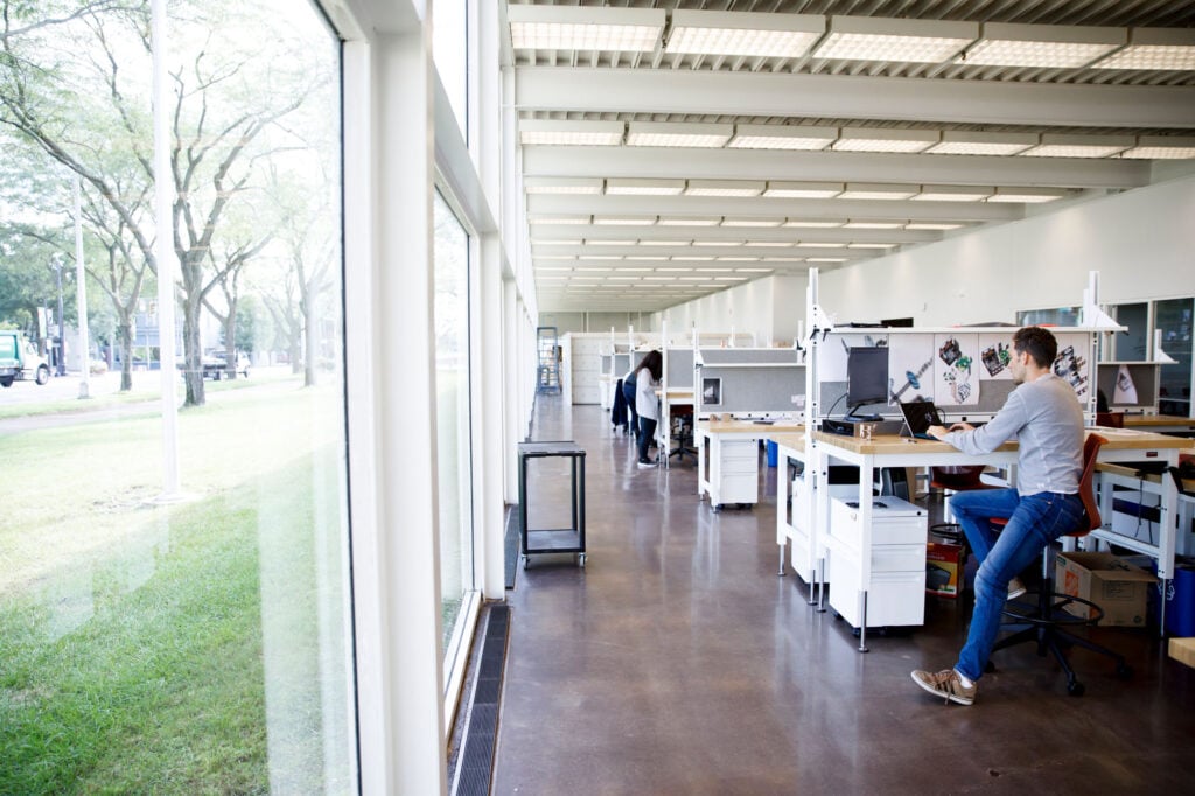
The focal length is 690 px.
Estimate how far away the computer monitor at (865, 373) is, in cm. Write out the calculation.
Edges: (867, 346), (867, 406)
Real size ≈ 31.7 cm
Size in the image = 406 - 346 = 60 px
Distance from the camera = focal length · real size / size in the image = 690 · 31.7 / 60 = 364.6 cm
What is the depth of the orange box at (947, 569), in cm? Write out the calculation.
Edges: (945, 543), (945, 597)
Real size ≈ 27.6 cm
Size in the image = 597 - 543 = 54 px
Distance from the camera = focal length · real size / size in the image = 690 · 27.6 / 54 = 352.7 cm
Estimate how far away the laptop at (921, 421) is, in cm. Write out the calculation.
Edges: (903, 418), (941, 419)
Real size ≈ 17.5 cm
Size in the image = √((941 - 903)² + (419 - 418)²) = 38 px
Distance from the camera = focal length · real size / size in the image = 690 · 17.5 / 38 = 317.8 cm
